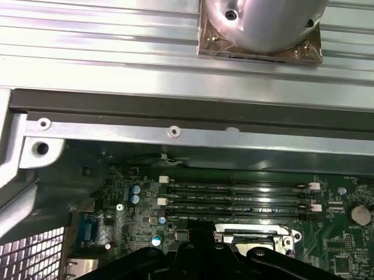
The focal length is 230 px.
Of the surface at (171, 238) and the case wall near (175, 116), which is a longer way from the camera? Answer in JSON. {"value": "surface at (171, 238)"}
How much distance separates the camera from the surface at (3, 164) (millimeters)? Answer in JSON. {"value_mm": 87}
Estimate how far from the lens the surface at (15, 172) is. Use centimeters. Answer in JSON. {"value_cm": 8.7}
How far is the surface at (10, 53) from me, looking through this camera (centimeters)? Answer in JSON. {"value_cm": 26.9}
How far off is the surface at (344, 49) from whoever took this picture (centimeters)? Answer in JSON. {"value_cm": 31.0}
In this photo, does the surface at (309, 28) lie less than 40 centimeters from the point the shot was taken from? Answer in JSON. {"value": true}
